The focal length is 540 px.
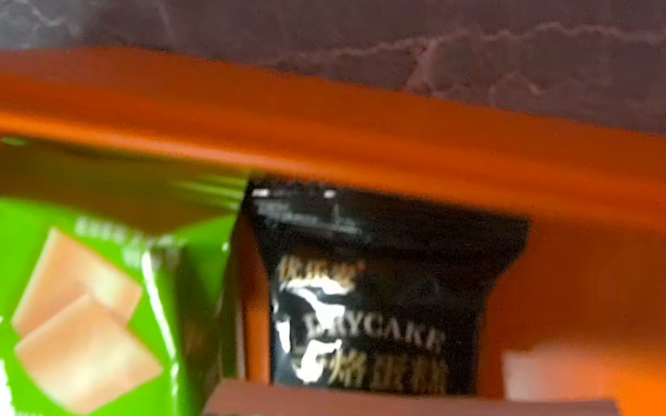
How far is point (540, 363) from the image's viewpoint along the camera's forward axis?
0.114 meters

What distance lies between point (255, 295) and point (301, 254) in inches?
0.96

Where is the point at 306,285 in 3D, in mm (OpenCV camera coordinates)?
(-4, 14, 103)

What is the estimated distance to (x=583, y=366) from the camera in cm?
11.2

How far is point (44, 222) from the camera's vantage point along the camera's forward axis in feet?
0.315

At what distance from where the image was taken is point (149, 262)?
9.1 centimetres

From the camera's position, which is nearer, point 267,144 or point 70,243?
point 267,144

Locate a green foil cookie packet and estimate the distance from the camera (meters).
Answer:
(86, 358), 0.102 meters

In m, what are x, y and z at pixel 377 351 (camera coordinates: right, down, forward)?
(0.009, 0.026, 0.103)

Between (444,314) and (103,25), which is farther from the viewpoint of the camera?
(103,25)

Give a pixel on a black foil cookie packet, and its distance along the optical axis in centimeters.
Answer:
(382, 309), 10.1 centimeters

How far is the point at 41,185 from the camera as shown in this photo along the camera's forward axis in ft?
0.326

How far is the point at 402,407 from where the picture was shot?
0.232 feet

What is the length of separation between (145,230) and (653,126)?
0.096 m

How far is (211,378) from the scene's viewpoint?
0.106m

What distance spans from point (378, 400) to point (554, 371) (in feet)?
0.201

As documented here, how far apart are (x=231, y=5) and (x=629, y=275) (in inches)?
3.84

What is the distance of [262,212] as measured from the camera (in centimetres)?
10.6
